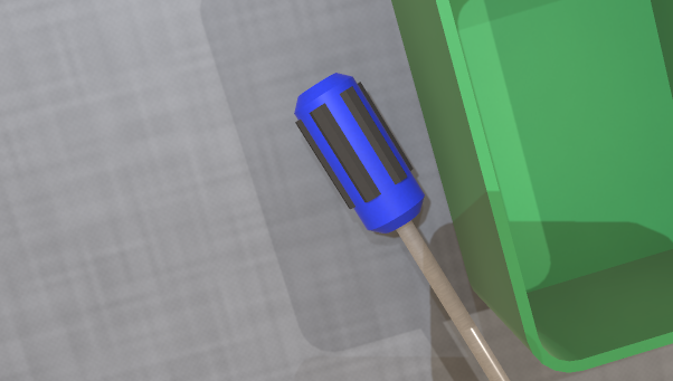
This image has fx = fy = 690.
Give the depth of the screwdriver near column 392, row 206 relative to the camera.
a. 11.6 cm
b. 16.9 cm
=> b
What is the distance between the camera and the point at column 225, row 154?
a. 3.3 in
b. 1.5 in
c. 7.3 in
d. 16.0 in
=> c
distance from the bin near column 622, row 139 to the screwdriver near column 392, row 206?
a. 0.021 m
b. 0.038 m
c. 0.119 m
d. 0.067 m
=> d
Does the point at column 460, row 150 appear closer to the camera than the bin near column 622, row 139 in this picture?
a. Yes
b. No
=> a
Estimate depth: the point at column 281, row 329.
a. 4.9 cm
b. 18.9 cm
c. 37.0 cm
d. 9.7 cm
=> b
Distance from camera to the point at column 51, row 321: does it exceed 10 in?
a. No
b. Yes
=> a
